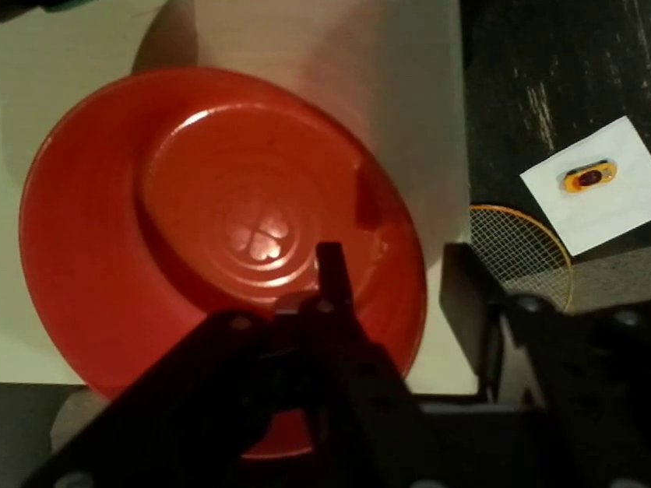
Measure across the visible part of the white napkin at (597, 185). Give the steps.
Real size ≈ 16.3 cm
Opposite edges: (573, 144), (624, 232)
Apparent size = √((624 − 573)² + (232 − 144)²) = 102 px
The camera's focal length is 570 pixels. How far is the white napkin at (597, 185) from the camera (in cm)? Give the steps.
Distance from the camera = focal length × real size ÷ apparent size = 570 × 16.3 ÷ 102 = 91.1 cm
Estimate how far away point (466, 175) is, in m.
0.18
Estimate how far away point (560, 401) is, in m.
0.09
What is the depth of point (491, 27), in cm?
83.5
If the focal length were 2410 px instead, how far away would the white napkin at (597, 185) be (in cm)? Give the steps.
Distance from the camera = focal length × real size ÷ apparent size = 2410 × 16.3 ÷ 102 = 385.1 cm
